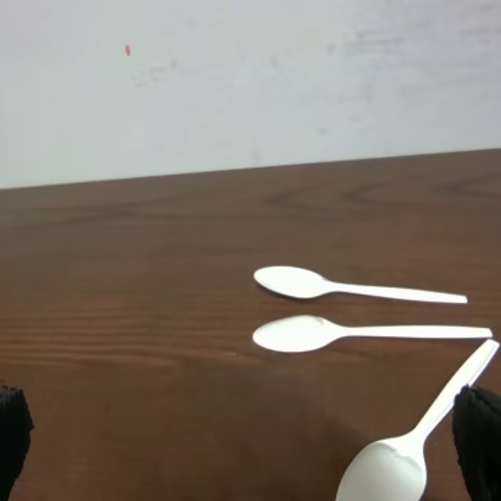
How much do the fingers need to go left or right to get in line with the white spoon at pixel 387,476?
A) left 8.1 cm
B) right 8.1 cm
B) right 8.1 cm
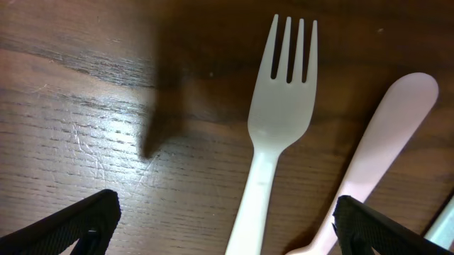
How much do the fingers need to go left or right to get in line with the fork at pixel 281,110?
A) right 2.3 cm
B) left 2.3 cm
A) right 2.3 cm
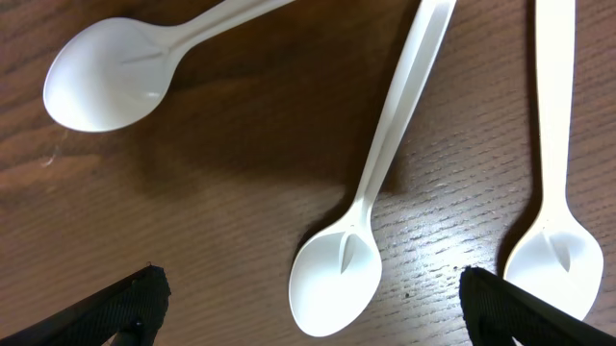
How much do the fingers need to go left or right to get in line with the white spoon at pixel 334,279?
Right 1.1 cm
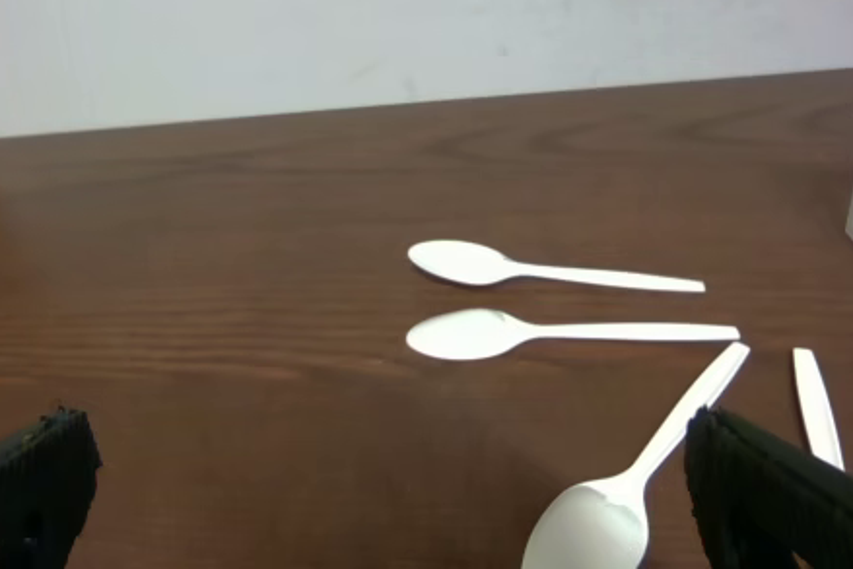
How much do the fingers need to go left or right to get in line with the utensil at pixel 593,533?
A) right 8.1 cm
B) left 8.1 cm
A) right 8.1 cm
